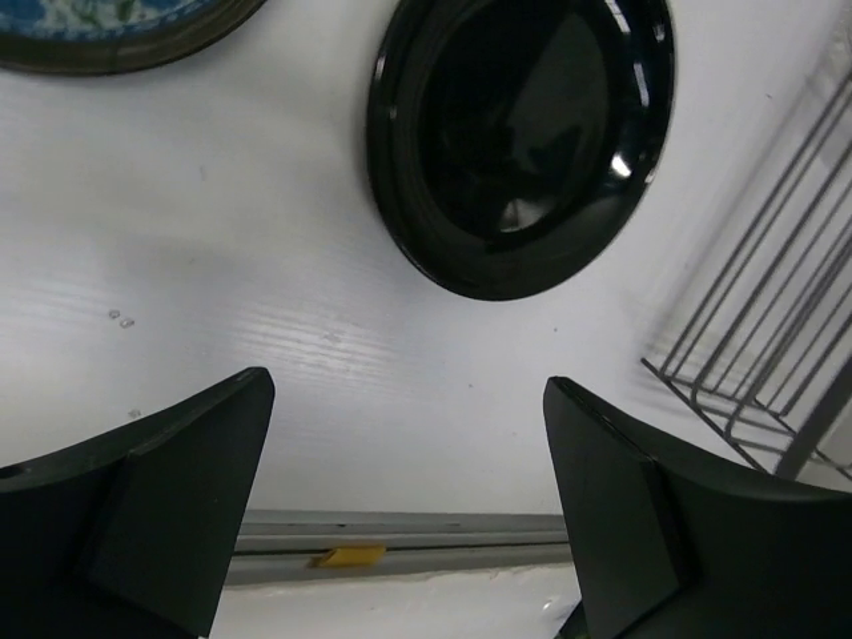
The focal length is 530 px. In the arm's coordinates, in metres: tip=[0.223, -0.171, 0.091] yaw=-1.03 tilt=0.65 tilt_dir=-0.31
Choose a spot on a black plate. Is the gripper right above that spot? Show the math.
Black plate: pixel (519, 113)
Spot straight below the gripper: (313, 285)
Gap right in the image ≈ 0.091 m
Gap up in the image ≈ 0.063 m
Image right, in the arm's axes = (cos(yaw), sin(yaw)) = (cos(-1.03), sin(-1.03)) = (0.515, -0.857)
Image up, in the arm's axes = (-sin(yaw), cos(yaw)) = (0.857, 0.515)
Move = gap right · image right + gap up · image up = 0.091 · (0.515, -0.857) + 0.063 · (0.857, 0.515) = (0.101, -0.046) m
New position = tip + move = (0.223, -0.171) + (0.101, -0.046) = (0.324, -0.217) m
Length of the move = √(0.101² + (-0.046)²) = 0.111 m
Lined up (within 0.02 m)? 0.111 ≥ 0.02, so no
